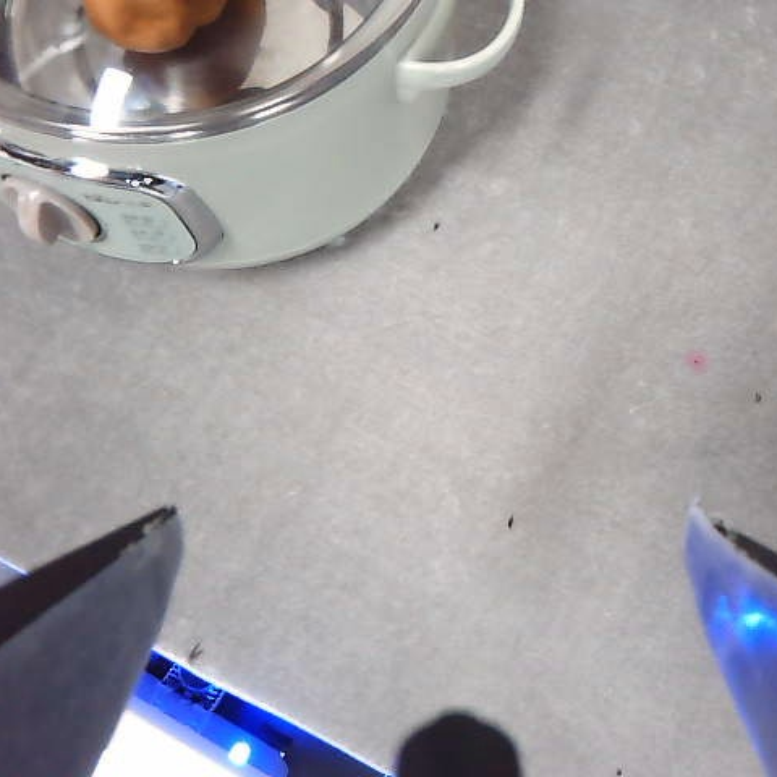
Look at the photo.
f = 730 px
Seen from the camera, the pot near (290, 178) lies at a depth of 12.3 in.
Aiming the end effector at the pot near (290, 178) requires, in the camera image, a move up.
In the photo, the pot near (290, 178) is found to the left of the gripper.
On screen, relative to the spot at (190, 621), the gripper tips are higher.
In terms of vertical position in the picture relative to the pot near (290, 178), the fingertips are further down.
